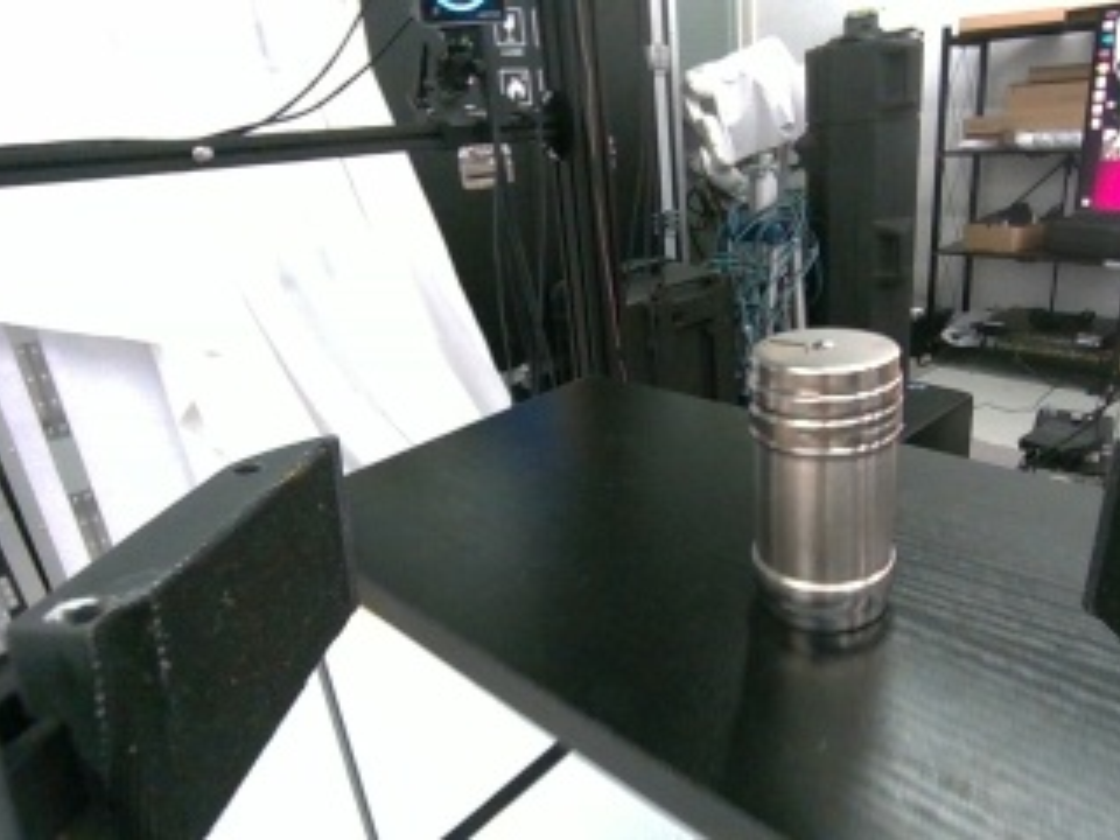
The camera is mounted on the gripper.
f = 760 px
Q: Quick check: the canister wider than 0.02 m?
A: Yes
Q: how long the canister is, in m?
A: 0.09 m
